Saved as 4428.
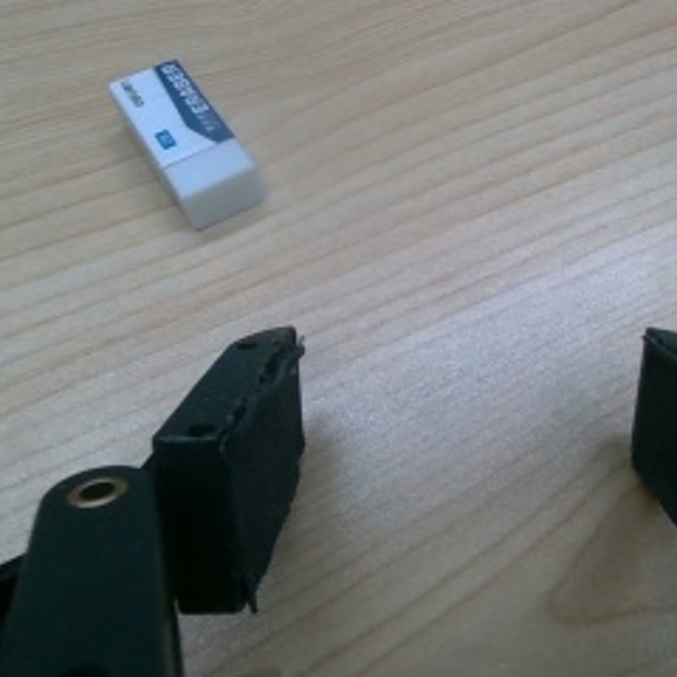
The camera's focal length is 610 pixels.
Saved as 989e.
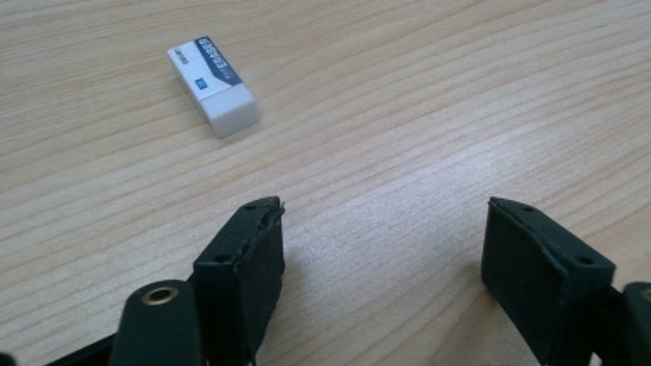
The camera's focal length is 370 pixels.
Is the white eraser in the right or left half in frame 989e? left
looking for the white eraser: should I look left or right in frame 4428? left
